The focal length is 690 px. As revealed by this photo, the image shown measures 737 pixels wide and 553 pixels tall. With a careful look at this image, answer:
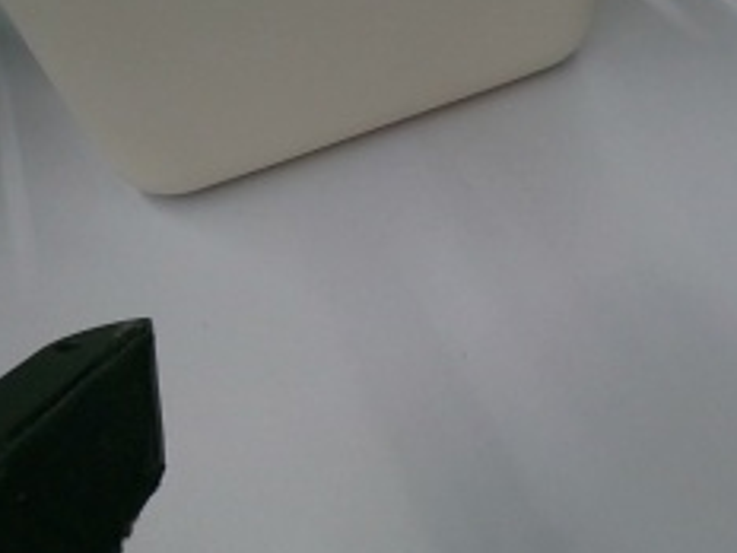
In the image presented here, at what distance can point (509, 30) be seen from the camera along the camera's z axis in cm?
31.1

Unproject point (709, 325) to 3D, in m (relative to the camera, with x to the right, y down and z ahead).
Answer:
(0.133, 0.019, 0.258)

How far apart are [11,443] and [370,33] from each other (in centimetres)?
25.2

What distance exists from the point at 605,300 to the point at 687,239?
1.93 inches

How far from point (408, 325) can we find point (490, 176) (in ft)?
0.285

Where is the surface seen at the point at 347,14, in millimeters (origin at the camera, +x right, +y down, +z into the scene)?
(-7, -102, 271)

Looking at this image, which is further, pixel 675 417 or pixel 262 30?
pixel 262 30

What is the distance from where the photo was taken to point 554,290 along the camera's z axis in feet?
0.903

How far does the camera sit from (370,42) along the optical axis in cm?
28.7

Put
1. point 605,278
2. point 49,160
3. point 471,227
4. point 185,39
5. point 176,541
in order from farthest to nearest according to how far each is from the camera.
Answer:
1. point 49,160
2. point 471,227
3. point 605,278
4. point 185,39
5. point 176,541

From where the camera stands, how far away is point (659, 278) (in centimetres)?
27.3

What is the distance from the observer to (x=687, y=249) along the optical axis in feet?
0.917

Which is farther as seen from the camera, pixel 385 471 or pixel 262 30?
pixel 262 30

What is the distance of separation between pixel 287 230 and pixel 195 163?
0.157 feet

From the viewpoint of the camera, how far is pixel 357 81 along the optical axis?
0.984ft

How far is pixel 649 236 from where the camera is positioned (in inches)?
11.23

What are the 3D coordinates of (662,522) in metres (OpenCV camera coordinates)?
(0.097, 0.081, 0.218)

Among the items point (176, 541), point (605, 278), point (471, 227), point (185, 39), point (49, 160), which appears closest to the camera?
point (176, 541)

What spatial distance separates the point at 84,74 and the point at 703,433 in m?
0.256

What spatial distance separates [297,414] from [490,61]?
0.185m

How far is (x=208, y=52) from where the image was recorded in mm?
263

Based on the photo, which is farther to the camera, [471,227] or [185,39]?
[471,227]

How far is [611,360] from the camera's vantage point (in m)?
0.255
